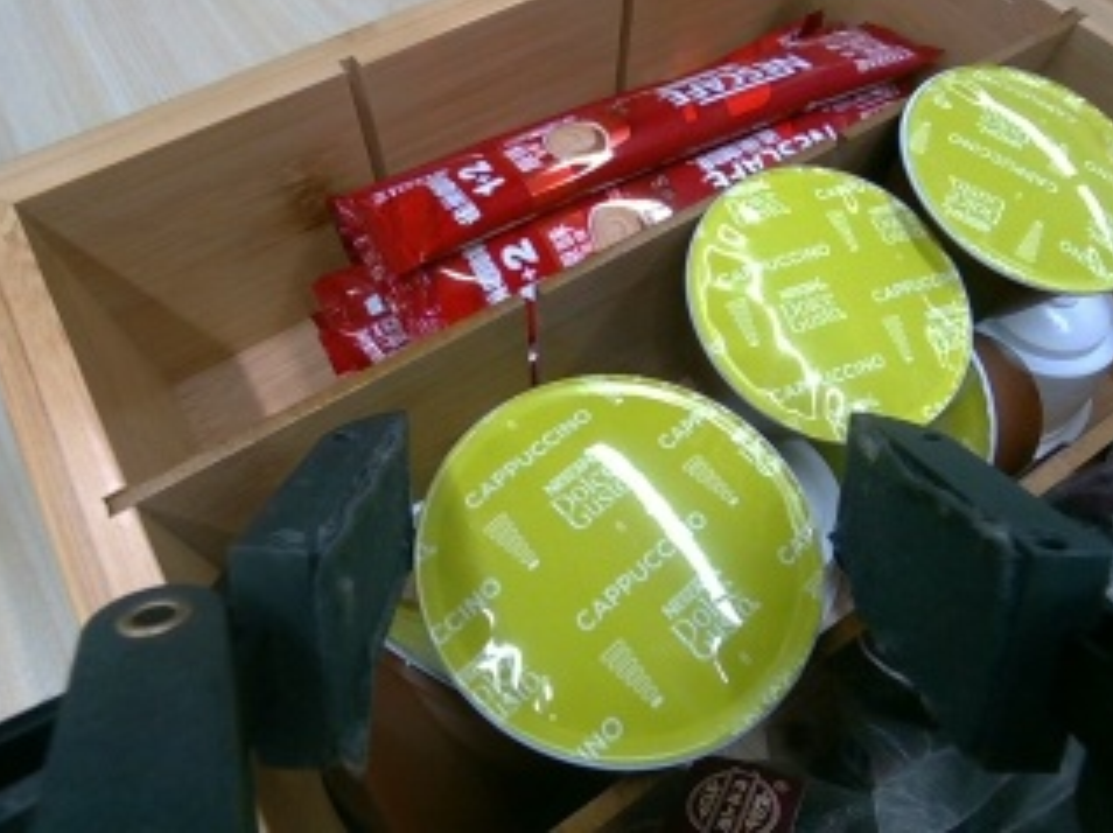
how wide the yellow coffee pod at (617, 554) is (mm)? It measures about 45 mm.
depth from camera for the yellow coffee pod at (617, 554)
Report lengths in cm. Somewhere near 9.4 cm.
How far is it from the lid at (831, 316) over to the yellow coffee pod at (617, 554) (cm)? roughly 6.3 cm
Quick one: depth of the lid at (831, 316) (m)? 0.129 m, roughly.
